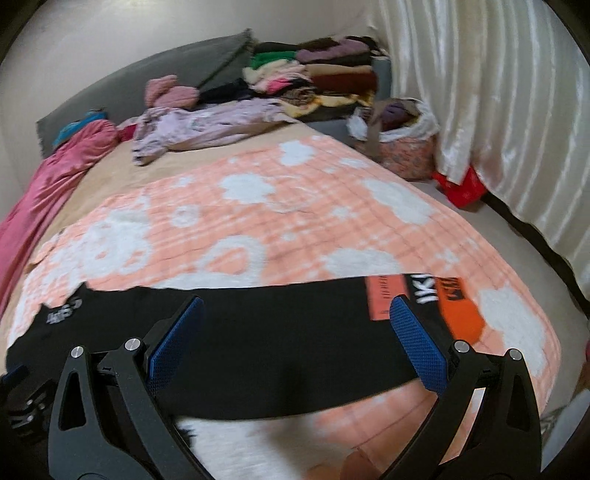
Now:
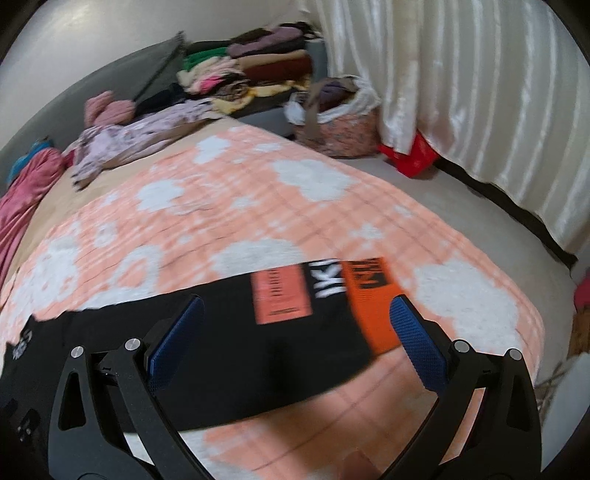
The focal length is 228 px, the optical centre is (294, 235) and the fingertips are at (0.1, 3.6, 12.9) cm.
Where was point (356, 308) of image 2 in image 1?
[444, 314]
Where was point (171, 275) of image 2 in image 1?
[279, 268]
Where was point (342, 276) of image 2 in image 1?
[435, 288]
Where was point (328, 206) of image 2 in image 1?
[418, 229]
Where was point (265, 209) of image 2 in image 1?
[364, 222]
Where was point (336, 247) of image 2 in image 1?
[427, 265]
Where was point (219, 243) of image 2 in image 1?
[326, 246]
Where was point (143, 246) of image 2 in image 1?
[239, 235]
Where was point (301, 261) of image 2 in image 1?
[404, 272]
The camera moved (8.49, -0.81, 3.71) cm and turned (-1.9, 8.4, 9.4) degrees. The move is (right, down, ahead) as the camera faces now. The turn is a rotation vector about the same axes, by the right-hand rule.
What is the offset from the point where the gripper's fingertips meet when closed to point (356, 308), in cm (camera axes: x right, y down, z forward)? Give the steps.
Match in image 1: (444, 314)
Lens distortion: too large to triangulate
Estimated depth ≈ 17.2 cm
Right of the camera ≈ 4.9 cm
Down from the camera ≈ 5.9 cm
Offset = (right, down, depth) − fingertips = (4.9, 5.9, 17.2) − (0.1, 3.6, 12.9) = (4.8, 2.3, 4.3) cm
Between the fingers? no
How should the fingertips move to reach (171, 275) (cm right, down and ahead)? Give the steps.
Match in image 1: (279, 268)
Lens distortion: too large to triangulate
Estimated depth ≈ 22.1 cm
Right of the camera ≈ -13.6 cm
Down from the camera ≈ 4.4 cm
Offset = (right, down, depth) − fingertips = (-13.6, 4.4, 22.1) − (0.1, 3.6, 12.9) = (-13.7, 0.8, 9.2) cm
Between the fingers? no
